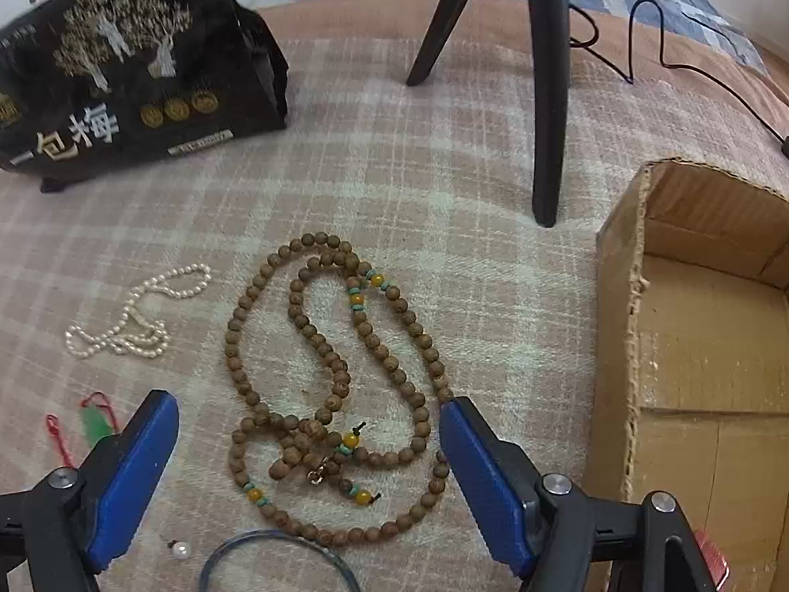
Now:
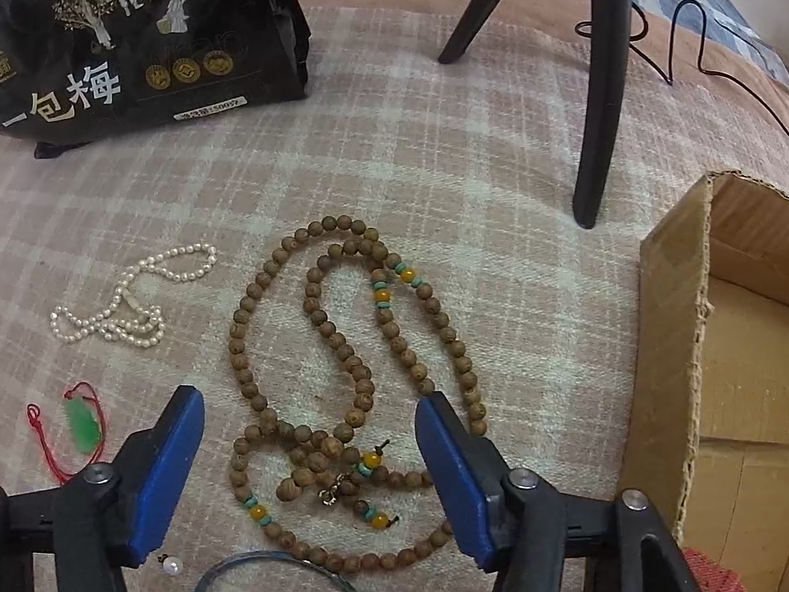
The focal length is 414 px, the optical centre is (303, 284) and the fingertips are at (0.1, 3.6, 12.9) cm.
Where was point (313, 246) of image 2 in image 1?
[295, 260]
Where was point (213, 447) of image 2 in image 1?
[214, 440]
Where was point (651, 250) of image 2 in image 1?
[603, 241]
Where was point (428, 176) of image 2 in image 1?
[396, 191]
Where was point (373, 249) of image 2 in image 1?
[347, 260]
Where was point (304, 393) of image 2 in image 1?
[292, 389]
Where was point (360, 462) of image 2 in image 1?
[341, 444]
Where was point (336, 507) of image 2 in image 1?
[324, 487]
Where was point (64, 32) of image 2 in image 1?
[65, 78]
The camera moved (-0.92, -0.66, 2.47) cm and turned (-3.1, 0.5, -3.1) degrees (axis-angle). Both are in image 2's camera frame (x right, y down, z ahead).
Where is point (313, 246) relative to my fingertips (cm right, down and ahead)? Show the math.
Match in image 1: (295, 260)
Lens distortion: small
With the camera's turn undone = (295, 260) rotated by (3.1, -0.5, 3.1) degrees = (293, 237)
Parallax in x = 293 - 313 = -20 px
Pixels from centre = 293 - 303 = -10 px
Depth = (focal length * move right - pixels from centre * move ahead) / parallax = (414 * (-0.92) - (-10) * 2.47) / (-20) = (-380.88 - (-24.7)) / (-20) = -356.18 / (-20) = 17.8 cm
Right of the camera = (x - centre x) * depth / focal length = (313 - 303) * 17.8 / 414 = 0.4 cm
Down from the camera = (y - centre y) * depth / focal length = (246 - 284) * 17.8 / 414 = -1.6 cm
Offset = (right, down, depth) - fingertips = (0.4, -1.6, 17.8) - (0.1, 3.6, 12.9) = (0.3, -5.2, 4.9) cm
Between the fingers? no
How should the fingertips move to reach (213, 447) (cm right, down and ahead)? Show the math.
Match in image 1: (214, 440)
Lens distortion: small
With the camera's turn undone = (214, 440) rotated by (3.1, -0.5, 3.1) degrees = (204, 410)
Parallax in y = 410 - 447 = -37 px
Pixels from centre = 410 - 284 = 126 px
Depth = (focal length * move down - pixels from centre * move ahead) / parallax = (414 * (-0.66) - 126 * 2.47) / (-37) = (-273.24 - 311.22) / (-37) = -584.46 / (-37) = 15.8 cm
Right of the camera ~ -3.7 cm
Down from the camera ~ 6.7 cm
Offset = (right, down, depth) - fingertips = (-3.7, 6.7, 15.8) - (0.1, 3.6, 12.9) = (-3.8, 3.1, 2.9) cm
Between the fingers? no
